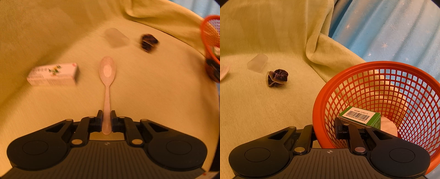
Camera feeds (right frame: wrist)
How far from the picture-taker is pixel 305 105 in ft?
0.784

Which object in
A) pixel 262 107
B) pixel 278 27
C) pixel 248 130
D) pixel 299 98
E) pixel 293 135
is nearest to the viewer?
pixel 293 135

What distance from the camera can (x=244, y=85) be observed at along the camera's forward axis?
17.8 centimetres

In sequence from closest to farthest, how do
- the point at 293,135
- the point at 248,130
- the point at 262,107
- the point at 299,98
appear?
the point at 293,135
the point at 248,130
the point at 262,107
the point at 299,98

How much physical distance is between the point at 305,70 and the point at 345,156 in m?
0.357

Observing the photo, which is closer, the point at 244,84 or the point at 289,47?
the point at 244,84

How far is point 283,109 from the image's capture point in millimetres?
198

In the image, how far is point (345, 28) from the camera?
1.430 feet

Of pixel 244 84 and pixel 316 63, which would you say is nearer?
pixel 244 84

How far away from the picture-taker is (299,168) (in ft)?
0.120

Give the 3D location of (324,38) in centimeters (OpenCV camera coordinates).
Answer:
(-1.9, -22.4, 39.5)

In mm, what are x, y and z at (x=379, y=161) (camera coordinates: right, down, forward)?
(27, 37, 38)

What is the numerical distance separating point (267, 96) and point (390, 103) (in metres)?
0.278

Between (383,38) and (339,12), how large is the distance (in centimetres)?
26.0

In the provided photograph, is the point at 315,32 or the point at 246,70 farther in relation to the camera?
the point at 315,32

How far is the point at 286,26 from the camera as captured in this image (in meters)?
0.373

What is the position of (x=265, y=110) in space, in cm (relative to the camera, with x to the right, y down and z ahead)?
(-13.1, 4.2, 17.1)

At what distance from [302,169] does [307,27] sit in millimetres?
547

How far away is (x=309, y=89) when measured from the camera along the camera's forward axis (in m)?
0.293

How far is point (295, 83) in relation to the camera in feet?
0.928

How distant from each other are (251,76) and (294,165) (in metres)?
0.269

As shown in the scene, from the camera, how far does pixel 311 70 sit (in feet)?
1.298

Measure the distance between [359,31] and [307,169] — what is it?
0.527m
